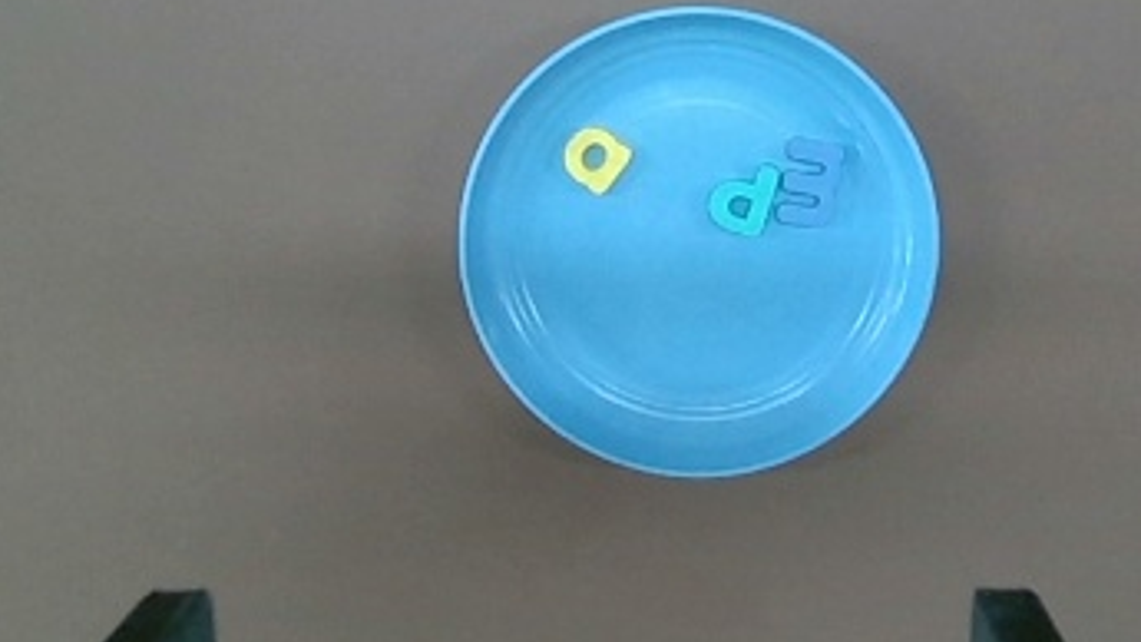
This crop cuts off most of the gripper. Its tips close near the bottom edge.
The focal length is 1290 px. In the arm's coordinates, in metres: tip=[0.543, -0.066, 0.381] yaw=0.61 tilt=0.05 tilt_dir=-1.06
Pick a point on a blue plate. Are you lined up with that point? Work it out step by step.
Blue plate: pixel (702, 316)
Where the gripper would land: (659, 152)
Gap right in the picture: about 0.018 m
Gap up in the picture: about -0.071 m
Picture right, in the arm's axes = (cos(yaw), sin(yaw)) = (cos(0.61), sin(0.61)) = (0.820, 0.573)
Picture up, in the arm's axes = (-sin(yaw), cos(yaw)) = (-0.573, 0.820)
Move = gap right * picture right + gap up * picture up = 0.018 * (0.820, 0.573) + (-0.071) * (-0.573, 0.820) = (0.055, -0.048) m
Goal = tip + move = (0.543, -0.066) + (0.055, -0.048) = (0.598, -0.114) m
Distance to move = sqrt(0.055^2 + (-0.048)^2) = 0.073 m
Lined up (within 0.02 m)? 0.073 >= 0.02, so no
